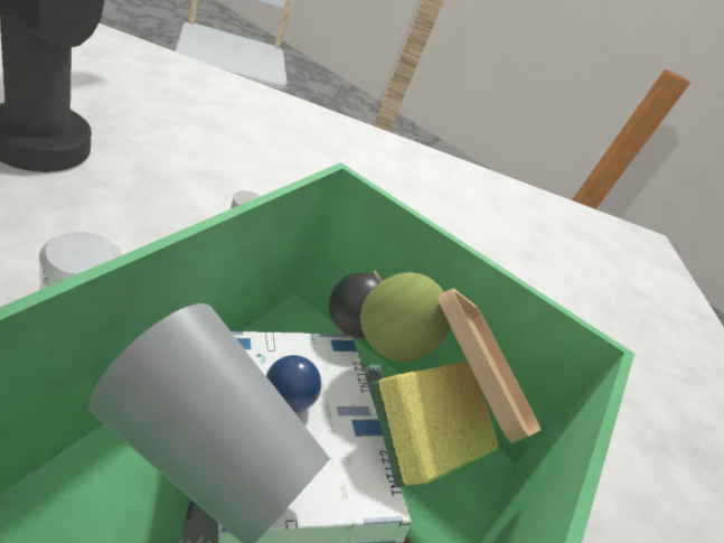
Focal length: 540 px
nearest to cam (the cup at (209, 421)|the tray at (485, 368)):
the cup
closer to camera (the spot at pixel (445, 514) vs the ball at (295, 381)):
the ball at (295, 381)
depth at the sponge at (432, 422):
35.1 centimeters
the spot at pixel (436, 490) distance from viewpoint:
47.9 centimeters
